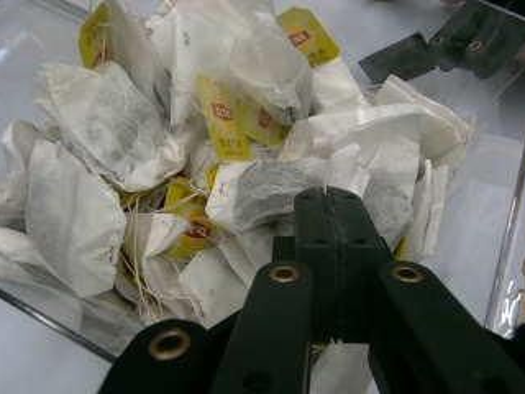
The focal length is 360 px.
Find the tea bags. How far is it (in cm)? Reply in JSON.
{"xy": [146, 140], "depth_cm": 12.9}
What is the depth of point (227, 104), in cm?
13.9
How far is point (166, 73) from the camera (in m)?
0.134
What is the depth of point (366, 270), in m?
0.079
